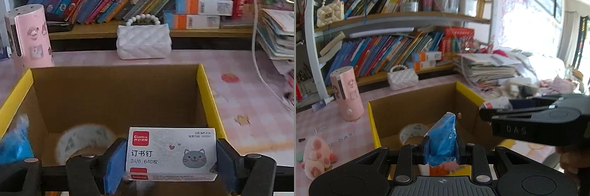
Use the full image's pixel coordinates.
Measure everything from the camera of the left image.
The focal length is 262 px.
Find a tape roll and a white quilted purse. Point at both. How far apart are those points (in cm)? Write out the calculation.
Tape roll: pixel (80, 138), depth ≈ 35.1 cm
White quilted purse: pixel (144, 38), depth ≈ 59.6 cm
Difference in the image plane ≈ 19.3 cm
Depth difference = 59.6 − 35.1 = 24.5 cm
Total distance = √(difference in the image plane² + depth difference²) = √(19.3² + 24.5²) = 31.2 cm
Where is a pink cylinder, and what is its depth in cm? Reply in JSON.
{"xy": [30, 35], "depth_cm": 43.4}
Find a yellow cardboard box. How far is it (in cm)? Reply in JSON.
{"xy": [205, 87], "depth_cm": 30.4}
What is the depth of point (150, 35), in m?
0.602
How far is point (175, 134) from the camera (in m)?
0.144
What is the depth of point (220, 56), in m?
0.636
